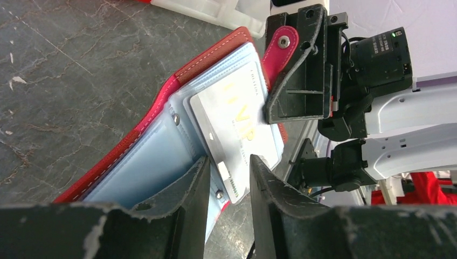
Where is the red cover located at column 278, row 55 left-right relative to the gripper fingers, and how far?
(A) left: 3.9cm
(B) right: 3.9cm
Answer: B
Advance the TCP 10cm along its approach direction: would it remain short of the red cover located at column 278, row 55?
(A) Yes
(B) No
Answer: B
